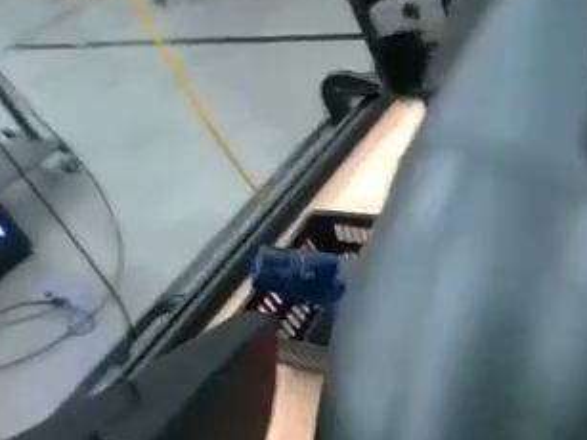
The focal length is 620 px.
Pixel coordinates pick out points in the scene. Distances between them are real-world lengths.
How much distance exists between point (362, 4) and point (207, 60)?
3653 millimetres

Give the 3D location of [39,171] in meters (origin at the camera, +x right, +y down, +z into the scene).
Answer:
(-1.200, -0.236, 3.175)

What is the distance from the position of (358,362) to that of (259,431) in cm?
2.6

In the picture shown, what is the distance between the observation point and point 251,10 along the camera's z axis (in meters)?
4.20

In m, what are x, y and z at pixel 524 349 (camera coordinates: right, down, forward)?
(0.027, 0.015, 0.070)

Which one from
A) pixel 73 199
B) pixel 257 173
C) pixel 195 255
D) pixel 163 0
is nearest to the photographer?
pixel 195 255

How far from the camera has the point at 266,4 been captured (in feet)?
13.67

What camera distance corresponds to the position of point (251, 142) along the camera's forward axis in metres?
2.70

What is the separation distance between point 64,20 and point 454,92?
18.967ft

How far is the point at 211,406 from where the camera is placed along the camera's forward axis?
0.08 meters

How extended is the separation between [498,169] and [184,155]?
2.79 meters

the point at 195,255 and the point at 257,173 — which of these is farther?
the point at 257,173

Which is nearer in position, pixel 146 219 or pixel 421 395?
pixel 421 395

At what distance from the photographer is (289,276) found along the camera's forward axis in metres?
0.39

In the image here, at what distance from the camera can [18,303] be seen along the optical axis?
2376mm

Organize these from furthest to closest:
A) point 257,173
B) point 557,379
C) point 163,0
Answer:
1. point 163,0
2. point 257,173
3. point 557,379

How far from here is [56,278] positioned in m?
2.42

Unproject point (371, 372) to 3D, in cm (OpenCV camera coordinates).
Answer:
(1.0, 1.9, 7.7)

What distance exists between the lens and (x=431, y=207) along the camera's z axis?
0.08 meters

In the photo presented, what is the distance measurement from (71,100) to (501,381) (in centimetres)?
407.5

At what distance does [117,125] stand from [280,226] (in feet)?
9.79

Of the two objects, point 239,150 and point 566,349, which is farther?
point 239,150

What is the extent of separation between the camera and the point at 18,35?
5124mm
